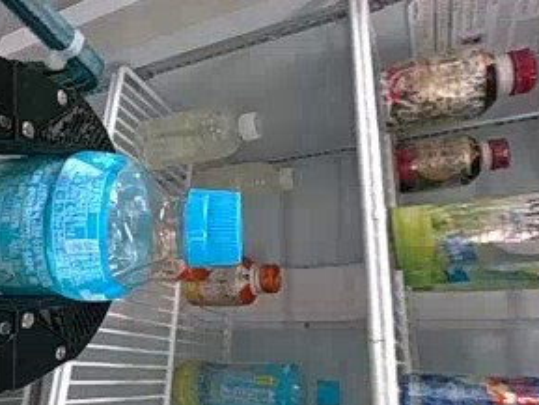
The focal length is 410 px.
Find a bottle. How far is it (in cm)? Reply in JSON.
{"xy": [196, 135], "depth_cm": 45.6}
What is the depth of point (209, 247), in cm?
16.3
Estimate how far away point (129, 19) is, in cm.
43.1
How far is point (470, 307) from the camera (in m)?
0.535
